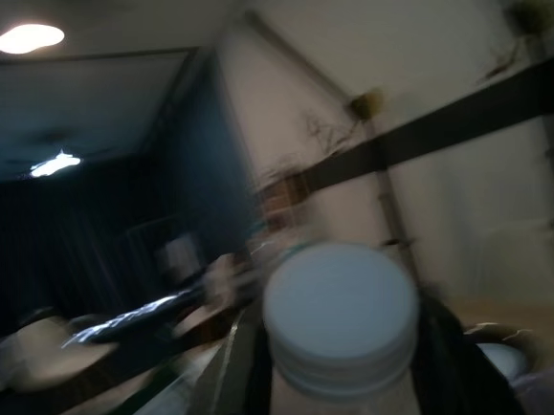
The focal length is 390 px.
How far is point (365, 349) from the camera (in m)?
0.076
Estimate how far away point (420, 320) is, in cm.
8.1
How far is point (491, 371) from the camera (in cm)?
7.5
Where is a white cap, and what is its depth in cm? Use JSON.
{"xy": [340, 316], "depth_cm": 8.1}
